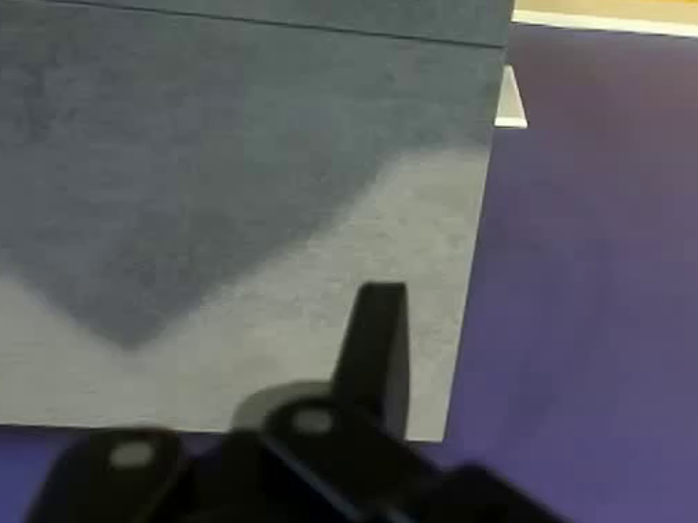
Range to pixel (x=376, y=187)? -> It's about 0.435 m away.
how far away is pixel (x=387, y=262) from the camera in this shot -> Roughly 0.457 m.
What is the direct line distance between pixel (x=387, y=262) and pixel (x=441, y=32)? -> Close to 0.112 m.
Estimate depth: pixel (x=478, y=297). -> Roughly 0.650 m from the viewpoint.
